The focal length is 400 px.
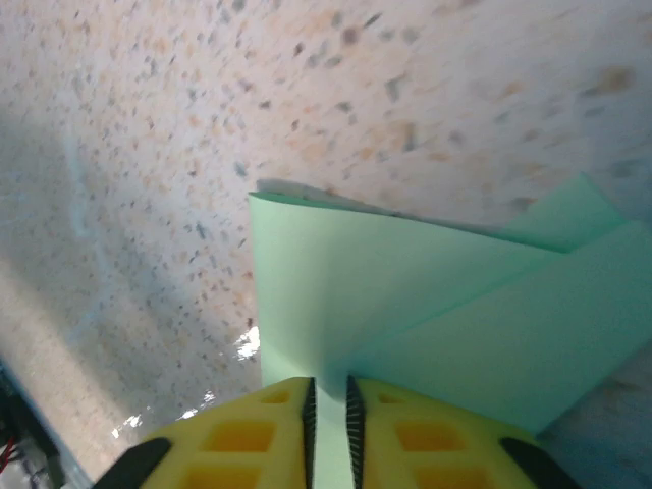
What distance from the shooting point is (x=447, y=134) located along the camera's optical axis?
64 mm

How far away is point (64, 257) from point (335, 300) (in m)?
0.164

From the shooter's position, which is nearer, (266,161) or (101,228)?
(266,161)

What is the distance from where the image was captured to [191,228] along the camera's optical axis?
0.116 meters

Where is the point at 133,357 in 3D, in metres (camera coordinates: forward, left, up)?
(0.171, 0.083, -0.047)

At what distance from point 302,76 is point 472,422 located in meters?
0.070

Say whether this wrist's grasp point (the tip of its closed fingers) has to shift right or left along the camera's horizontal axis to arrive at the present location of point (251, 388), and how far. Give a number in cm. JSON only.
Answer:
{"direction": "left", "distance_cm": 2.5}

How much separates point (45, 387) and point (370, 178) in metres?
0.335

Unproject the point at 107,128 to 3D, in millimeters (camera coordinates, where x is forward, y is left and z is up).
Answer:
(129, 72, 39)

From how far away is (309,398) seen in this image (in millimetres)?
80

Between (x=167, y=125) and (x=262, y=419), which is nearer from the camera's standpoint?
(x=262, y=419)

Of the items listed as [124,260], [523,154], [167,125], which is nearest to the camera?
[523,154]

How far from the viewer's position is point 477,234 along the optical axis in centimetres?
6.4

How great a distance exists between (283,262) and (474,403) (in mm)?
49

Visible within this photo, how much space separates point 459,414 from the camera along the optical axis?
7.0cm

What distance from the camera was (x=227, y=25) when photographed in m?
0.086

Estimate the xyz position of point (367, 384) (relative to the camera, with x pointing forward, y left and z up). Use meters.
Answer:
(0.082, -0.008, -0.028)

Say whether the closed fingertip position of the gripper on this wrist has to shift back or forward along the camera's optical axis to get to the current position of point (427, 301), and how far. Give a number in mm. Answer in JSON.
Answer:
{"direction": "back", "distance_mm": 20}

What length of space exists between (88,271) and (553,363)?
0.182 metres

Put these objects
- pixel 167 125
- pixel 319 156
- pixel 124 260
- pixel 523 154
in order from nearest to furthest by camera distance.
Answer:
pixel 523 154 → pixel 319 156 → pixel 167 125 → pixel 124 260

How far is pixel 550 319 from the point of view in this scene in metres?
0.061

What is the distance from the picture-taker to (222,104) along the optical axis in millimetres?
93

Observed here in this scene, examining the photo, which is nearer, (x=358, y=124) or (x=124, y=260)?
(x=358, y=124)

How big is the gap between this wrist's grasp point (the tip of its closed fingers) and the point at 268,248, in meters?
0.038

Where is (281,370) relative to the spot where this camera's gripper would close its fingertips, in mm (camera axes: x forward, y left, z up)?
(13, 14, 2)

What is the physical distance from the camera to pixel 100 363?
202mm
